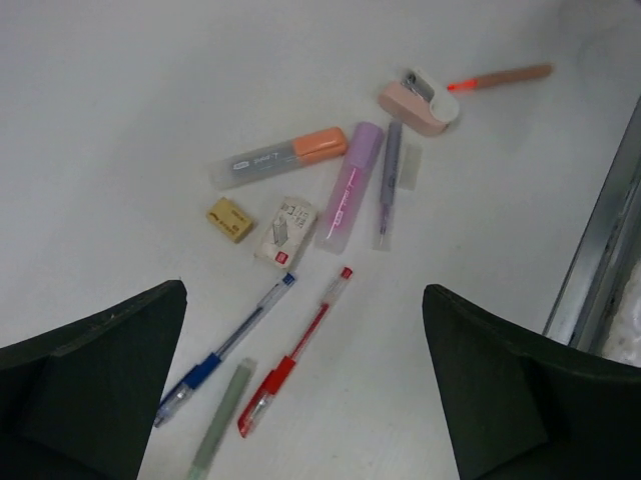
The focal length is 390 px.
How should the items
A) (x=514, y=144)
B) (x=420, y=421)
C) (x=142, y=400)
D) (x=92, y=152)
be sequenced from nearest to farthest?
(x=142, y=400), (x=420, y=421), (x=92, y=152), (x=514, y=144)

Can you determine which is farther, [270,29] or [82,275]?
[270,29]

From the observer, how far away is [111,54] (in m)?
0.345

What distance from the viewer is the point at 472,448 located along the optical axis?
0.102 metres

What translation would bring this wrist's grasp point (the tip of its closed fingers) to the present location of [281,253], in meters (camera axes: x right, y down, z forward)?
(-0.021, -0.011, 0.154)

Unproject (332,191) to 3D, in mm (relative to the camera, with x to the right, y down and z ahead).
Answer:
(13, -46, 330)

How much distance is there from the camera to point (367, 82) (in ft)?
1.156

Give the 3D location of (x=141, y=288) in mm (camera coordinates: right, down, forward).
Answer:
(-138, 34, 308)

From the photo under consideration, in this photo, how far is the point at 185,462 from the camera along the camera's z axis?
0.285 m

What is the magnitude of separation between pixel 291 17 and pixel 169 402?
1.140 ft

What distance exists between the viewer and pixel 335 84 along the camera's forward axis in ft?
1.149

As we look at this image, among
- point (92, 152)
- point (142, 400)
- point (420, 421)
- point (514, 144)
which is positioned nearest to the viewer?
point (142, 400)

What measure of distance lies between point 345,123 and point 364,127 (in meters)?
0.023

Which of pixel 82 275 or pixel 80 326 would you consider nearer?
pixel 80 326

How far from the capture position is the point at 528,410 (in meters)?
0.075

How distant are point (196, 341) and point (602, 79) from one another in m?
0.434

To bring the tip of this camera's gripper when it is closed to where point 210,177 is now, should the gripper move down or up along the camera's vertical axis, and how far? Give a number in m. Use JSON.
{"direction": "up", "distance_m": 0.074}

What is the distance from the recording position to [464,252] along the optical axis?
0.326m

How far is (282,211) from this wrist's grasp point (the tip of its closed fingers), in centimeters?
16.7

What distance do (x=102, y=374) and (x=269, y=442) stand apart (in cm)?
23.0

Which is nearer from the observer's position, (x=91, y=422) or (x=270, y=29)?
(x=91, y=422)

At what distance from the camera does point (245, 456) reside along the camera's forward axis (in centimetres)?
28.8

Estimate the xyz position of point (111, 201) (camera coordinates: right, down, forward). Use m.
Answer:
(-0.168, -0.037, 0.320)

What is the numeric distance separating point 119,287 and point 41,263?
0.066 m

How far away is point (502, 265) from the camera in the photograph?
326 mm

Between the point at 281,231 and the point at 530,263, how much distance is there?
0.210 meters

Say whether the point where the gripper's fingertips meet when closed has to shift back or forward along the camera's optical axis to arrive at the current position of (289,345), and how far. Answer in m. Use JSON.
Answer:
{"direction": "forward", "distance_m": 0.156}
